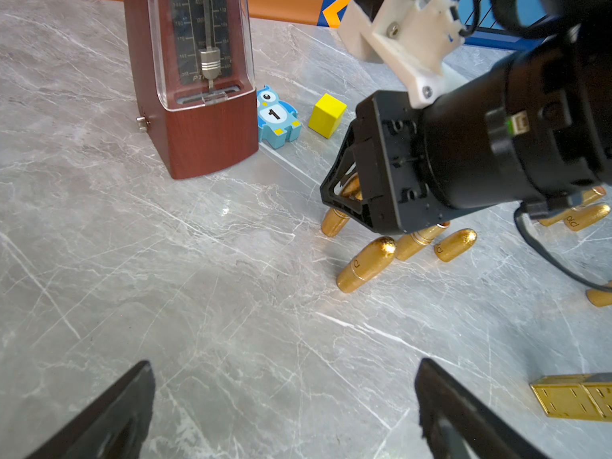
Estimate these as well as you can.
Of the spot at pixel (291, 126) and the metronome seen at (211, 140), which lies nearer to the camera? metronome seen at (211, 140)
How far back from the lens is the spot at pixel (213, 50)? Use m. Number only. 0.184
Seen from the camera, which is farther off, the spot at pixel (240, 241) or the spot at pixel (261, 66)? spot at pixel (261, 66)
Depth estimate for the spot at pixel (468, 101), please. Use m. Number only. 0.121
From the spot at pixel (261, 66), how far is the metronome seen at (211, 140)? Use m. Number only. 0.186
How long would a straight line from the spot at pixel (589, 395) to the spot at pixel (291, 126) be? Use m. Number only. 0.311
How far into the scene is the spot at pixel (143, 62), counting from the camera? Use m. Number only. 0.191
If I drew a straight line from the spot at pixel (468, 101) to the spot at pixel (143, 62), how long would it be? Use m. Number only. 0.215
